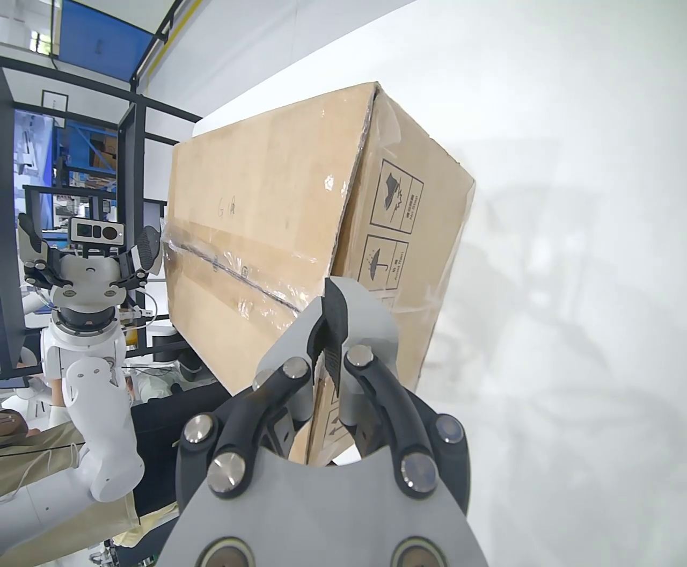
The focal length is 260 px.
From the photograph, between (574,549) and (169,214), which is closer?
(574,549)

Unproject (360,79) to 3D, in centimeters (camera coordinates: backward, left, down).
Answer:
(-31.0, -3.0, -26.4)

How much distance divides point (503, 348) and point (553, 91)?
0.218 m

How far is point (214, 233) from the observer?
0.777 ft

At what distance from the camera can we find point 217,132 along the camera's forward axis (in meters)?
0.229

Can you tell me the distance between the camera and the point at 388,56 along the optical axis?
11.02 inches

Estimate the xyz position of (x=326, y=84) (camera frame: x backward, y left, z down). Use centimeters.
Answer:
(-35.2, 1.5, -29.2)

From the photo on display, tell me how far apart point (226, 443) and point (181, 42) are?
12.660 feet

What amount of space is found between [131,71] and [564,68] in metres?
4.827

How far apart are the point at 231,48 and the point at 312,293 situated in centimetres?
251.9

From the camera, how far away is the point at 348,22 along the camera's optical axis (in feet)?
3.509

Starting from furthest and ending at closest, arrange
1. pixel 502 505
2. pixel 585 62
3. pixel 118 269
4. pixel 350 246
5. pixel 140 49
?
pixel 140 49, pixel 118 269, pixel 502 505, pixel 585 62, pixel 350 246

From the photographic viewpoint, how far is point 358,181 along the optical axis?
0.417 ft

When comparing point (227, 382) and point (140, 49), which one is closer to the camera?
point (227, 382)

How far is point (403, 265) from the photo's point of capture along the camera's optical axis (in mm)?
183

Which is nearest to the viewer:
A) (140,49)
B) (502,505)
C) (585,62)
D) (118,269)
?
(585,62)

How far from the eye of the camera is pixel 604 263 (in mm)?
178

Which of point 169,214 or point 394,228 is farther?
point 169,214

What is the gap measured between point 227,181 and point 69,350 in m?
0.332

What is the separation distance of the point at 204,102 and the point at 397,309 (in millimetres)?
2730

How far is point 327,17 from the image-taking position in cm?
114.5

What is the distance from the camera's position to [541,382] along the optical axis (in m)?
0.210

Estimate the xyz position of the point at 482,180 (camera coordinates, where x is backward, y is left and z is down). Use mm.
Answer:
(-229, -133, -99)
